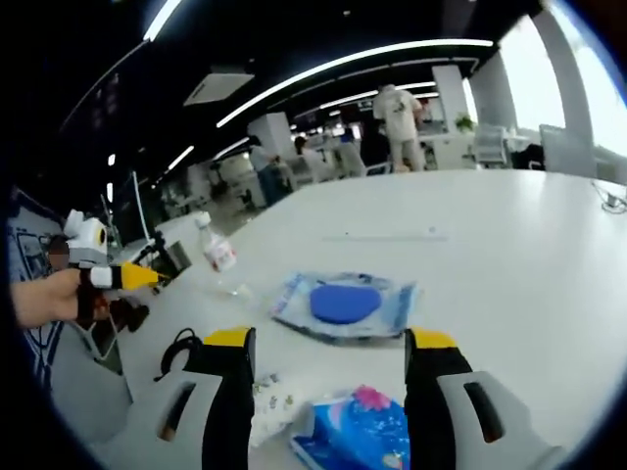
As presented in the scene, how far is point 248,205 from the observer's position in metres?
4.65

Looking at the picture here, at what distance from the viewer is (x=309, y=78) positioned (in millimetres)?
4014

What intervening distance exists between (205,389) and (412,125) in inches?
107.98

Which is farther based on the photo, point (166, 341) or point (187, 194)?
point (187, 194)

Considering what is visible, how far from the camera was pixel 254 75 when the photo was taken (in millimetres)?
2484

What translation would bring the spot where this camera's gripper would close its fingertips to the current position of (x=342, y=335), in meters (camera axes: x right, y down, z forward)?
(0.008, 0.063, 0.108)

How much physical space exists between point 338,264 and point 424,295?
18.1cm

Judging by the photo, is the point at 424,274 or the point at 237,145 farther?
the point at 237,145

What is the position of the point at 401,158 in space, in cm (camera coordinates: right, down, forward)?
(95.0, -102.9, 237.9)

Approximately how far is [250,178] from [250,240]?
13.345 feet

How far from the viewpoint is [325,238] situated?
519mm

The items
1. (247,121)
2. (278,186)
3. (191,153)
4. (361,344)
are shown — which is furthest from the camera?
(247,121)

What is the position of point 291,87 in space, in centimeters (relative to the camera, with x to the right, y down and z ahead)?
(-90.2, -392.4, 427.9)

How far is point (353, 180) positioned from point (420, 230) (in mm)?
645

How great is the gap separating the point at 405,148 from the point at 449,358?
106.44 inches

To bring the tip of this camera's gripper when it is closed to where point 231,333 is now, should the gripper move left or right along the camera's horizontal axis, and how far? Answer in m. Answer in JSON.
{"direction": "left", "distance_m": 0.059}

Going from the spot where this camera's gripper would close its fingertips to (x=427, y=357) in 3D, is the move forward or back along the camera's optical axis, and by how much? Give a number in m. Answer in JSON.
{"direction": "back", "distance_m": 0.056}

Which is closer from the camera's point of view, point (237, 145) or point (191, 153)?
point (191, 153)

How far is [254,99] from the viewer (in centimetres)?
371.7

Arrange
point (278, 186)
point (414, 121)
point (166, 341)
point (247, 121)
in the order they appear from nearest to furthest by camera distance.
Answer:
point (166, 341) < point (414, 121) < point (278, 186) < point (247, 121)

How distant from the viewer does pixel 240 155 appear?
5.07 m

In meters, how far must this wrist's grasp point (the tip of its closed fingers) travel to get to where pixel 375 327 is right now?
0.13

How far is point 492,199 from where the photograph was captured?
1.495ft

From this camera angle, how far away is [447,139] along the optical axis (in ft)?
7.65

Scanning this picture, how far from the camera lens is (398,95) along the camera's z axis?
6.343 ft

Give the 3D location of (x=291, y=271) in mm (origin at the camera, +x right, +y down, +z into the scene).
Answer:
(-73, 68, 426)

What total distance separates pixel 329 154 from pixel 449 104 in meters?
3.75
